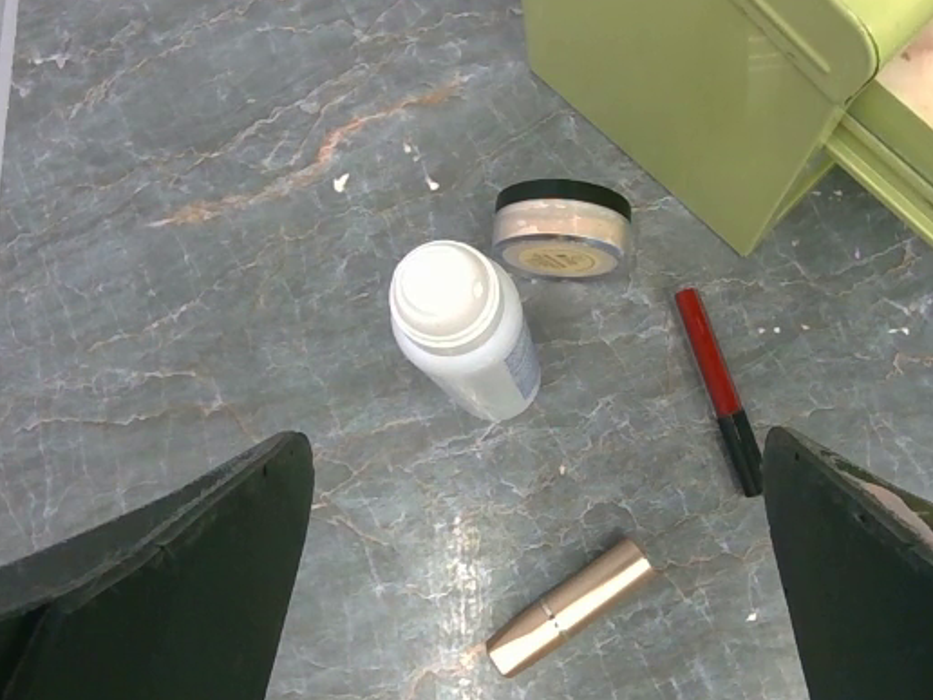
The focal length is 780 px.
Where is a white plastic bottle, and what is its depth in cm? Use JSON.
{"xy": [461, 330], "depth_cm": 23.4}
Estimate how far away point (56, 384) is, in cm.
38.6
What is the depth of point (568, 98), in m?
0.397
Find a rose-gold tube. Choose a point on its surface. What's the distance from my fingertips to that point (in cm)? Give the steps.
Where the fingertips would meet: at (533, 449), depth ≈ 14.9 cm
Rose-gold tube: at (570, 606), depth ≈ 33.6 cm
Forward = object depth - fingertip depth = 33.6 - 14.9 = 18.7 cm
Right of the fingertips ≈ 1.3 cm
Down from the fingertips ≈ 9.1 cm
Straight-line distance = sqrt(forward^2 + right^2 + down^2) = sqrt(18.7^2 + 1.3^2 + 9.1^2) = 20.8 cm
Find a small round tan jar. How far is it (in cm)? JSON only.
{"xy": [565, 228], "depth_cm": 32.6}
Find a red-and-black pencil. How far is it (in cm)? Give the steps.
Pixel: (715, 389)
Opposite edges: (687, 289), (757, 494)
Size in the image = sqrt((757 - 687)^2 + (494 - 289)^2) = 217 px
Physical size ≈ 9.9 cm
Depth = focal length * physical size / size in the image = 780 * 9.9 / 217 = 35.6 cm
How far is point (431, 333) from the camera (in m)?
0.233
